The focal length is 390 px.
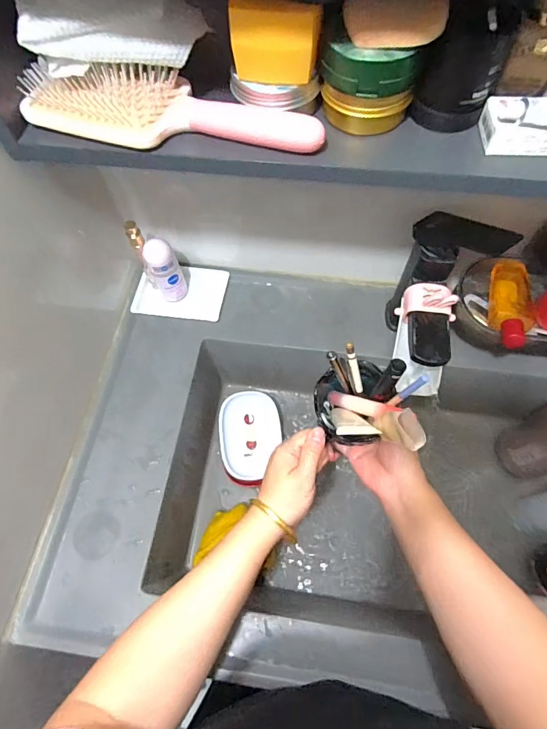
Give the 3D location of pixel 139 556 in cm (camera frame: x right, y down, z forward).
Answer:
(-14.9, 21.2, 43.6)

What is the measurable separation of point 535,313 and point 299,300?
0.293m

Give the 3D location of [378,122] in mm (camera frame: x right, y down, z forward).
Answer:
(82, -190, 309)

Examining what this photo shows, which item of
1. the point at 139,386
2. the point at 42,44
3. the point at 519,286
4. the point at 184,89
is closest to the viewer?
the point at 42,44

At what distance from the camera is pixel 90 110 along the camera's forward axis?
30.1 centimetres

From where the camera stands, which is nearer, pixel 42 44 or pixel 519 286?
pixel 42 44

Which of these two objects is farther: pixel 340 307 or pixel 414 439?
pixel 340 307

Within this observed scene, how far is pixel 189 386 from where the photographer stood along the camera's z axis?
0.521m

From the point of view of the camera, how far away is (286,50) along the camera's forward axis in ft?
0.875

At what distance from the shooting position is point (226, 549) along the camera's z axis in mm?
350

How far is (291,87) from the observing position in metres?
0.285

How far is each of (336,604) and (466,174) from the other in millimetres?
515

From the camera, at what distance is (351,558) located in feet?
1.762

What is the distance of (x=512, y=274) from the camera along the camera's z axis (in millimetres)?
449

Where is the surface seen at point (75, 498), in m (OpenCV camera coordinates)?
(-0.230, 0.156, 0.456)

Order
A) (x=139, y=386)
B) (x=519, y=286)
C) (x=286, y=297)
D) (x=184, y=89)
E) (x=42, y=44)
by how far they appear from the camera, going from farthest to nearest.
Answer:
1. (x=286, y=297)
2. (x=139, y=386)
3. (x=519, y=286)
4. (x=184, y=89)
5. (x=42, y=44)

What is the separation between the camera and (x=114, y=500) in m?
0.461

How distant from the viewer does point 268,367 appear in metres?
0.591

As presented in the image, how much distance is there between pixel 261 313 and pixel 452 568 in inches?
14.94

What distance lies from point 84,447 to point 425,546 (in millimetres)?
394

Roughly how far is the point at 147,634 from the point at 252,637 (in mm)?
142

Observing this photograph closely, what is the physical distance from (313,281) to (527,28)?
14.12 inches

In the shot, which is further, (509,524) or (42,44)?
(509,524)
